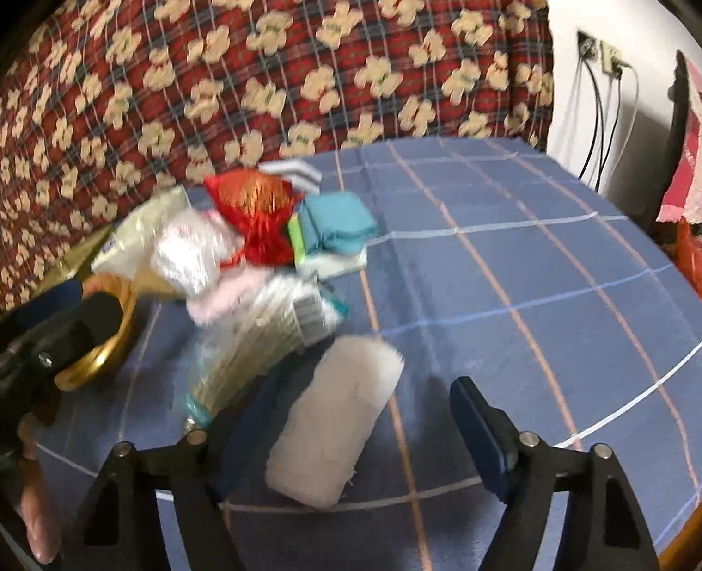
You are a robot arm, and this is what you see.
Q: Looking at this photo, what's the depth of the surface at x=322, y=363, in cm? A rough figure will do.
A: ~13 cm
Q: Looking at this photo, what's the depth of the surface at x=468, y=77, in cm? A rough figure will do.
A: ~36 cm
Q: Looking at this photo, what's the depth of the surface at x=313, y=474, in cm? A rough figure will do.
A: ~9 cm
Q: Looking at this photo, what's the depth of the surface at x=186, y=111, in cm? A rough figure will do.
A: ~34 cm
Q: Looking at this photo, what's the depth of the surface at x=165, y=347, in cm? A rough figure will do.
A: ~18 cm
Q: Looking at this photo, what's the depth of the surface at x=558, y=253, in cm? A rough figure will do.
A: ~19 cm
